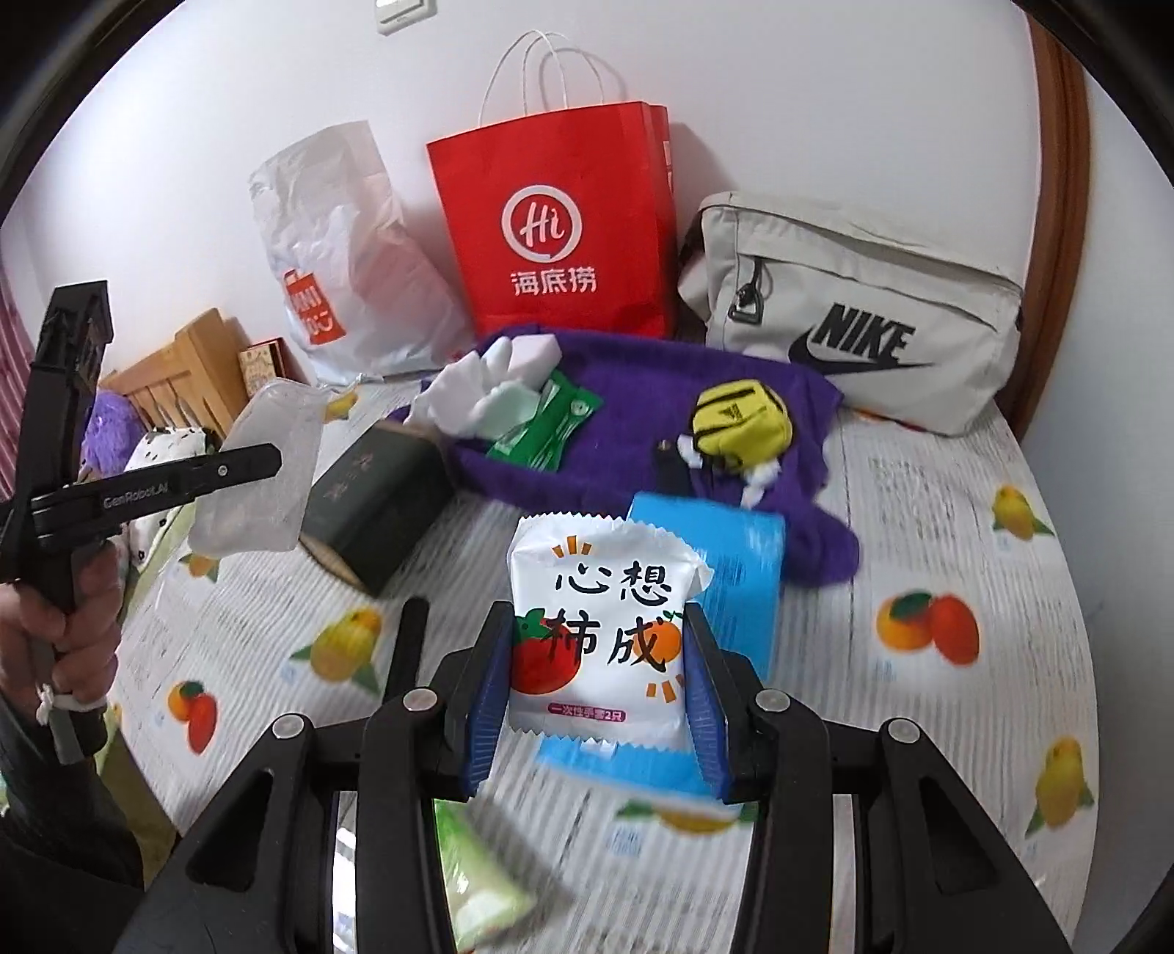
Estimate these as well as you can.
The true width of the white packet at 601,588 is 42 millimetres.
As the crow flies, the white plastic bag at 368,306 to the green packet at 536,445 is 267 millimetres.
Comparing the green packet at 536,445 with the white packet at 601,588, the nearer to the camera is the white packet.
